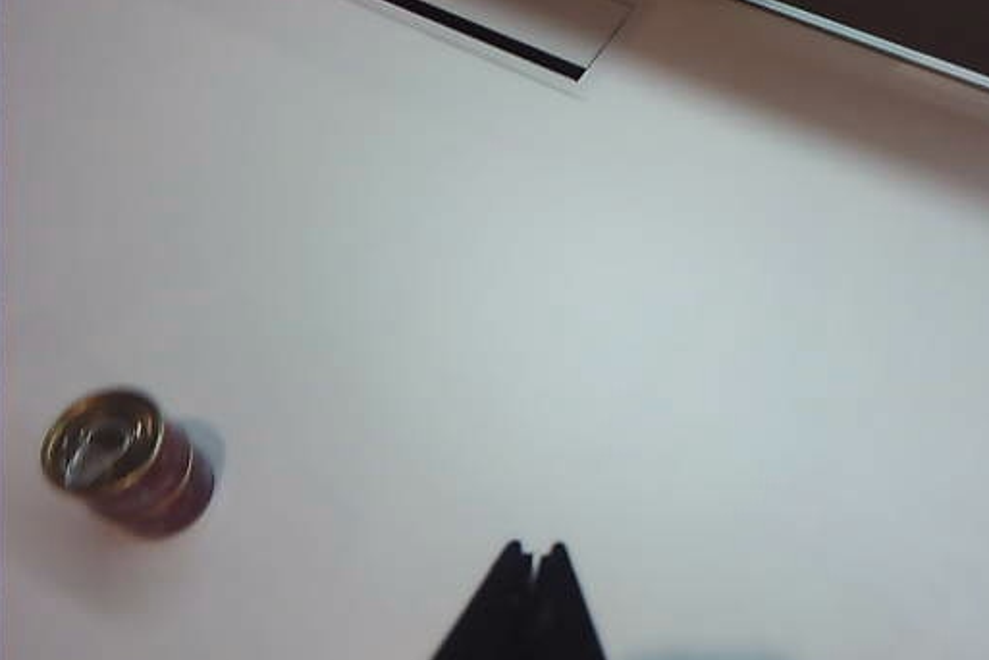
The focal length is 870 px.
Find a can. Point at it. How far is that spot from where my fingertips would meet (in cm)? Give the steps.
Where the fingertips would meet: at (540, 582), depth ≈ 9.6 cm
Can: at (112, 450), depth ≈ 40.8 cm
Ahead = object depth - fingertip depth = 40.8 - 9.6 = 31.2 cm
Right of the fingertips ≈ -22.7 cm
Down from the fingertips ≈ 6.0 cm
Total distance = sqrt(ahead^2 + right^2 + down^2) = sqrt(31.2^2 + (-22.7)^2 + 6.0^2) = 39.0 cm
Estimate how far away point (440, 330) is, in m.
0.529
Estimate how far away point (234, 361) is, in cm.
51.2
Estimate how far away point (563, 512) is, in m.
0.471
